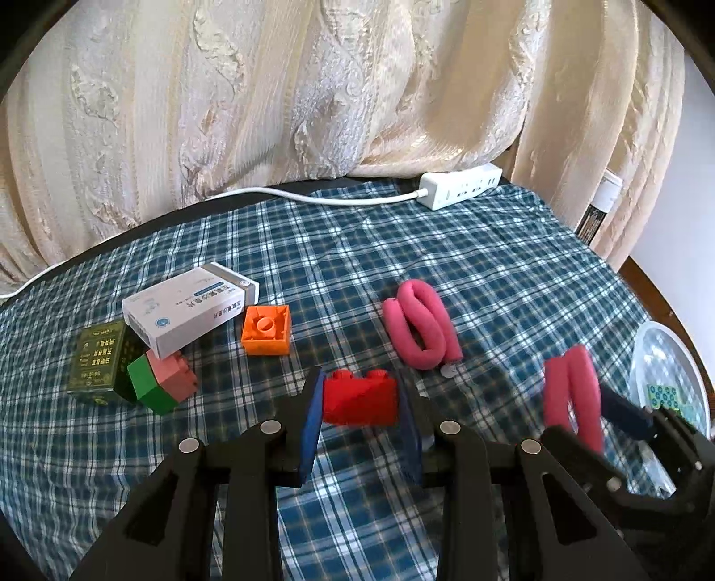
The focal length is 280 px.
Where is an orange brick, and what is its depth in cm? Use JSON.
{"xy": [267, 325], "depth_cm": 18.6}
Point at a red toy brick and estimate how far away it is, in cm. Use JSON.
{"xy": [366, 400], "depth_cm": 11.5}
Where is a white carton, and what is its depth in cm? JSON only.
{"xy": [174, 311], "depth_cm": 15.8}
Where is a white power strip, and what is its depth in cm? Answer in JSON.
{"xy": [447, 188], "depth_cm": 32.8}
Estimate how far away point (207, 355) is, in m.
0.188
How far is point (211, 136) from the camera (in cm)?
26.0
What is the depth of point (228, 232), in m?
0.292
